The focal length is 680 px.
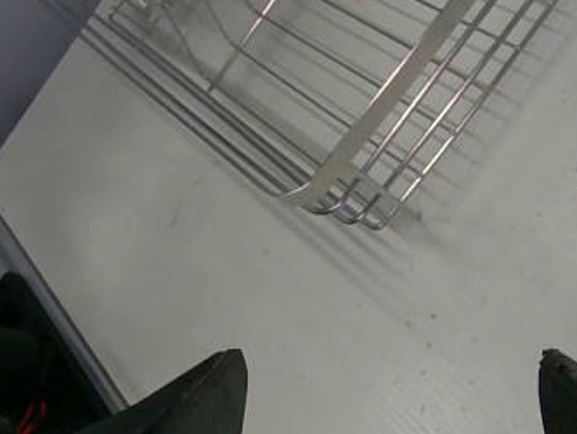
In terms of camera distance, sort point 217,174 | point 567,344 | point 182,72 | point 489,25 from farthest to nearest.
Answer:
point 182,72 > point 217,174 > point 489,25 > point 567,344

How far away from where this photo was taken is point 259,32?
1.757ft

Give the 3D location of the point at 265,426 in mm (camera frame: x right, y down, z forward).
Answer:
(-13, 127, 414)

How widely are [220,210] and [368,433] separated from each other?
0.653ft

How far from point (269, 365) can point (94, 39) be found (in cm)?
39.2

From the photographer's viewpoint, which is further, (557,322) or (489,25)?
(489,25)

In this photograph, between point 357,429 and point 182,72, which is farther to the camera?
point 182,72

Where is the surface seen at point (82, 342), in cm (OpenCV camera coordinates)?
(-15.5, 9.6, 54.1)

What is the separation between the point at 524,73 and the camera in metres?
0.39

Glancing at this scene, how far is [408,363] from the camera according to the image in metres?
0.37

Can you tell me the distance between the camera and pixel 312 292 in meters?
0.43

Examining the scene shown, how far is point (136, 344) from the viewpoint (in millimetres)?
506

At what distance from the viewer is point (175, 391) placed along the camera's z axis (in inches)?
4.57

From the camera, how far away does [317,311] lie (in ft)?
1.37

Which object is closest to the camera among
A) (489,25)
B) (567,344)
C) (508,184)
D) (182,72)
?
(567,344)

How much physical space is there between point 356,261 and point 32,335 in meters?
0.27

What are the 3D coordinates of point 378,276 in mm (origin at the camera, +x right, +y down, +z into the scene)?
(54, 36, 401)

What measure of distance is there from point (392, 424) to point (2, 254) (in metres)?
0.41

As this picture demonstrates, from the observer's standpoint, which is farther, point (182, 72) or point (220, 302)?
point (182, 72)

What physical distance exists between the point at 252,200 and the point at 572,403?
382 mm

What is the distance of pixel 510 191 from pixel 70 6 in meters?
0.52

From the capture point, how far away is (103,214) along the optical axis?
578 mm

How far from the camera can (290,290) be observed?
437mm
